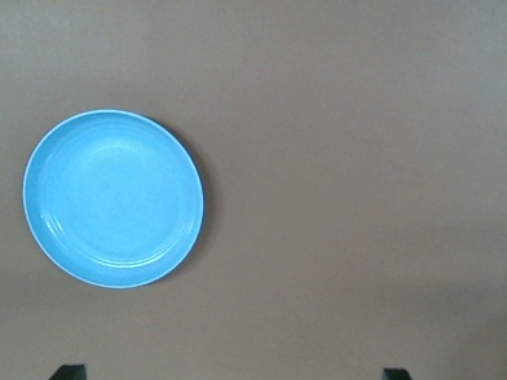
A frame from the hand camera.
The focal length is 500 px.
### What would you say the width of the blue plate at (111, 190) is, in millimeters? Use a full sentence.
The span of the blue plate at (111, 190) from edge to edge is 197 millimeters.

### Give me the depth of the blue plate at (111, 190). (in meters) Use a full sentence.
The blue plate at (111, 190) lies at roughly 0.560 meters from the camera.

